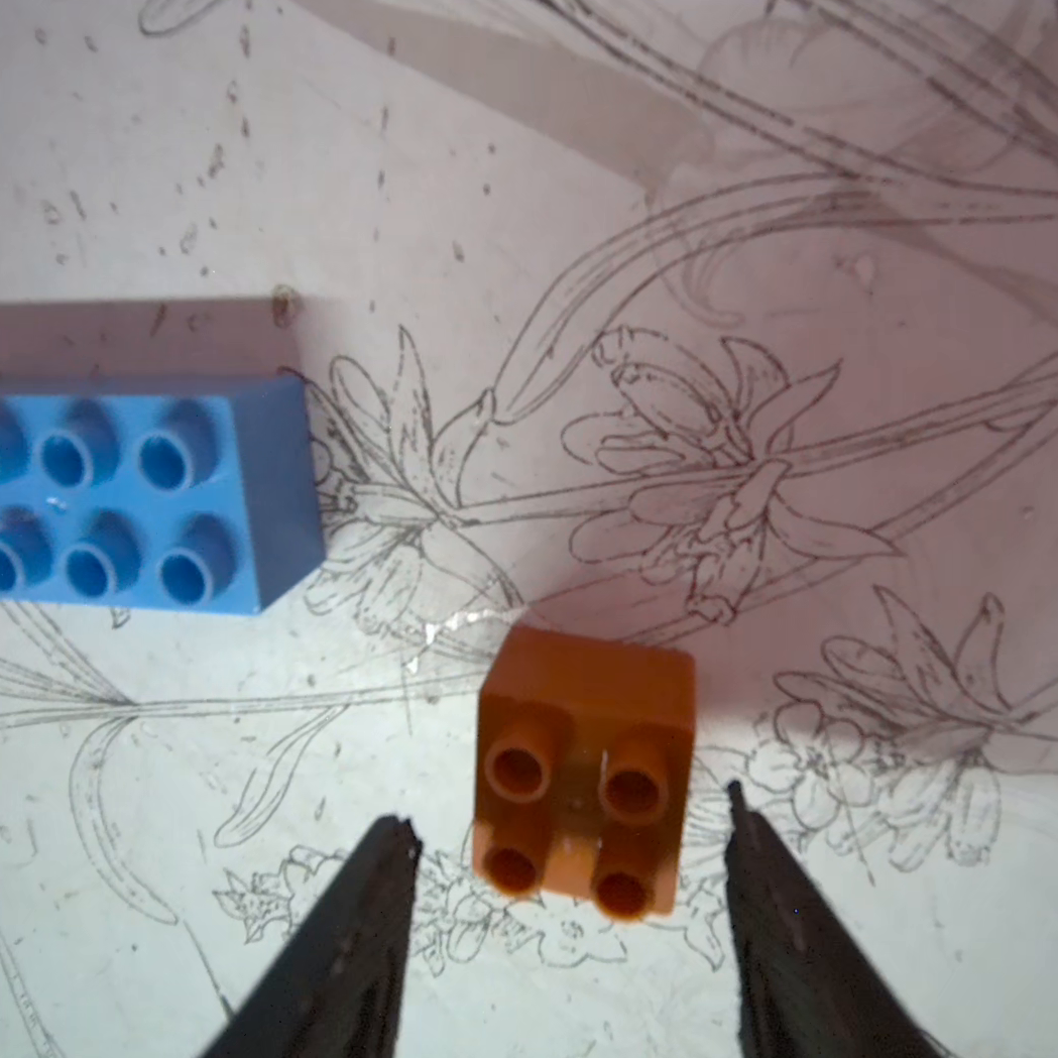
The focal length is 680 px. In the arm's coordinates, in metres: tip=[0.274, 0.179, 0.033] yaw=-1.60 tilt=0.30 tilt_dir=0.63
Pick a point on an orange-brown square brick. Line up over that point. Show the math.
Orange-brown square brick: pixel (584, 779)
Going straight down, the gripper lands at: (577, 830)
Gap right in the image ~ 0.001 m
Gap up in the image ~ 0.008 m
Image right, in the arm's axes = (cos(yaw), sin(yaw)) = (cos(-1.60), sin(-1.60)) = (-0.029, -1.000)
Image up, in the arm's axes = (-sin(yaw), cos(yaw)) = (1.000, -0.029)
Move = gap right * image right + gap up * image up = 0.001 * (-0.029, -1.000) + 0.008 * (1.000, -0.029) = (0.008, -0.001) m
Goal = tip + move = (0.274, 0.179) + (0.008, -0.001) = (0.282, 0.178) m
Length of the move = sqrt(0.008**2 + (-0.001)**2) = 0.008 m
Lined up before moving (within 0.02 m)? 0.008 < 0.02, so yes
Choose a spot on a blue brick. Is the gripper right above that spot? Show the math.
Blue brick: pixel (87, 495)
Going straight down, the gripper lands at: (577, 830)
Gap right in the image ~ -0.075 m
Gap up in the image ~ 0.044 m
Image right, in the arm's axes = (cos(yaw), sin(yaw)) = (cos(-1.60), sin(-1.60)) = (-0.029, -1.000)
Image up, in the arm's axes = (-sin(yaw), cos(yaw)) = (1.000, -0.029)
Move = gap right * image right + gap up * image up = -0.075 * (-0.029, -1.000) + 0.044 * (1.000, -0.029) = (0.046, 0.074) m
Goal = tip + move = (0.274, 0.179) + (0.046, 0.074) = (0.320, 0.253) m
Length of the move = sqrt(0.046**2 + 0.074**2) = 0.087 m
Lined up (within 0.02 m)? 0.087 >= 0.02, so no
